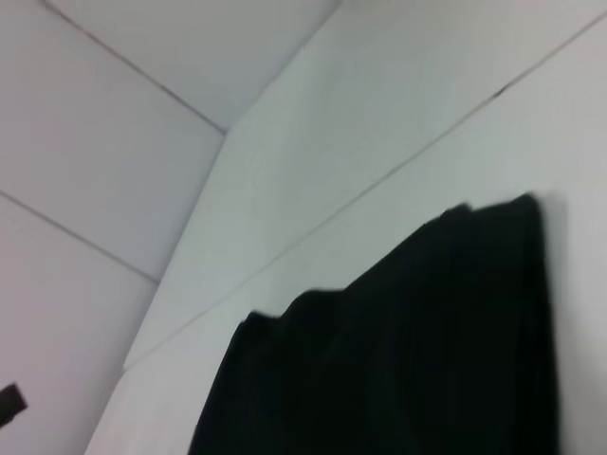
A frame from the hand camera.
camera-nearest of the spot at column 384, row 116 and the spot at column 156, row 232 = the spot at column 384, row 116
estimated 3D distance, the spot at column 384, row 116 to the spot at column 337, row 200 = 9.7cm
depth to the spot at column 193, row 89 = 114.3cm
